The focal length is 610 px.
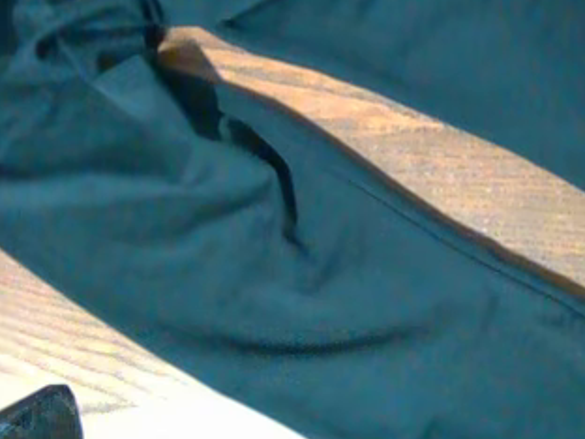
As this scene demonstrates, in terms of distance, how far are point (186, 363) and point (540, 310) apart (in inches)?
8.01

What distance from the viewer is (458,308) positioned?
1.011ft

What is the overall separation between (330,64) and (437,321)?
15.8cm

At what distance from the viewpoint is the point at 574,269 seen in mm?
290

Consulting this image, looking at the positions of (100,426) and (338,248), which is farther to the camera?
(100,426)

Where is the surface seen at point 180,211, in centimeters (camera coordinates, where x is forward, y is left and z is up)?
(37.9, 6.5, 0.5)

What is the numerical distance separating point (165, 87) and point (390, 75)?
5.54 inches

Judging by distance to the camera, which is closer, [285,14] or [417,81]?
[417,81]

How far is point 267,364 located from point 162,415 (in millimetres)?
77

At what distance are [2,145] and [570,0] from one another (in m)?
0.37

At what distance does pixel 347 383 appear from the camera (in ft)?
1.07

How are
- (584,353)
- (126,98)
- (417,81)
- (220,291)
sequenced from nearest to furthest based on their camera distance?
(584,353) → (417,81) → (220,291) → (126,98)

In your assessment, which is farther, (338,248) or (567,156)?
(338,248)

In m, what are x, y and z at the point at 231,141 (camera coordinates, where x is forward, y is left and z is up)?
(0.367, 0.034, 0.046)

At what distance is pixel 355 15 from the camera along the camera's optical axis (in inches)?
13.67

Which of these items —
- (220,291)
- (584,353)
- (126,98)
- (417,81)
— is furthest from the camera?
(126,98)

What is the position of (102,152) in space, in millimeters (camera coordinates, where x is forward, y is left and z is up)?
(406, 119, 43)

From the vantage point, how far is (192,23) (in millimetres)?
392

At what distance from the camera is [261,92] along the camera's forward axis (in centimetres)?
37.1

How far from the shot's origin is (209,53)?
1.275 ft

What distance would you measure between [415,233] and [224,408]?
15.0cm

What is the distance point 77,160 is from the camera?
16.30 inches

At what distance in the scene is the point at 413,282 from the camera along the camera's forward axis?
31.9 cm
